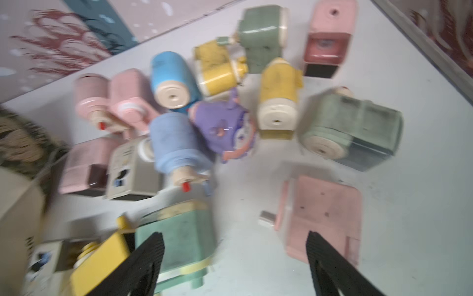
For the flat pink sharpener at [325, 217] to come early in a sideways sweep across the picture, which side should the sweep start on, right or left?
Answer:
right
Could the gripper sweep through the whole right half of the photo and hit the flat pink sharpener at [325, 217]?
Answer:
yes
